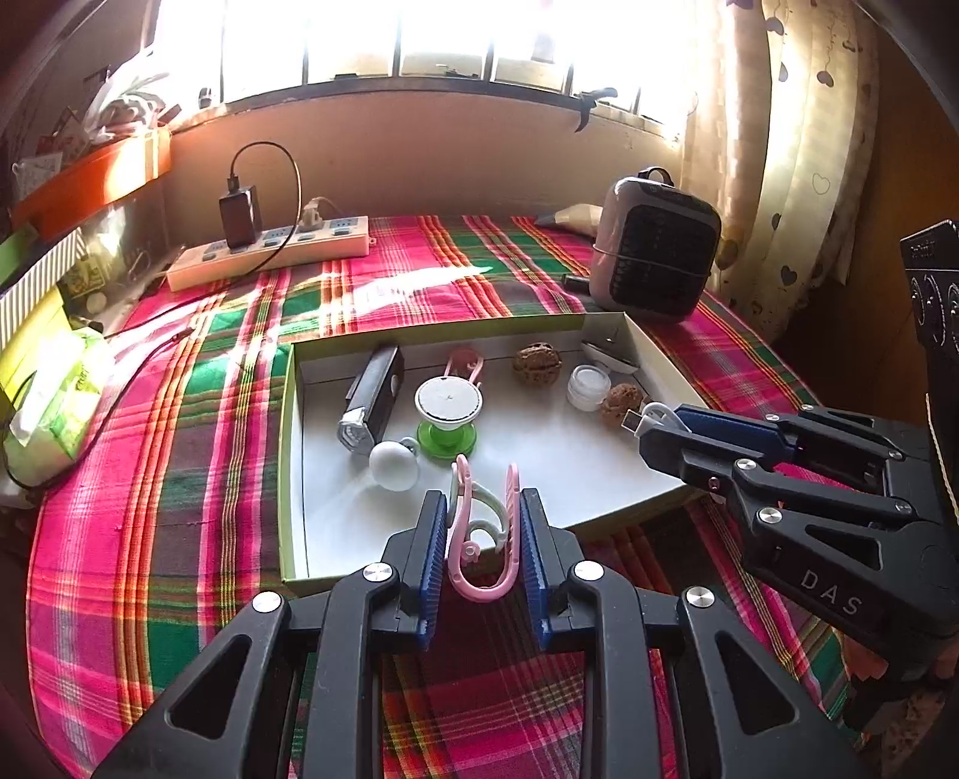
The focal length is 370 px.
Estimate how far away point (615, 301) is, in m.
0.314
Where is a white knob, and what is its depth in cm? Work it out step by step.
Pixel: (394, 466)
Edge pixels: (369, 464), (418, 464)
Size in the image = 418 - 369 = 49 px
Real size ≈ 2.3 cm
Depth = focal length × real size / size in the image = 370 × 2.3 / 49 = 17.4 cm
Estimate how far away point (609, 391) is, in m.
0.219
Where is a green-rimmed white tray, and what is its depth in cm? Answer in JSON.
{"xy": [288, 456], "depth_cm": 15.8}
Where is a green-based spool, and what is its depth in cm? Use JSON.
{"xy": [448, 414], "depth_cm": 17.9}
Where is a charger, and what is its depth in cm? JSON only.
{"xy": [240, 218], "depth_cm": 30.7}
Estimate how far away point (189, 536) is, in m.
0.144
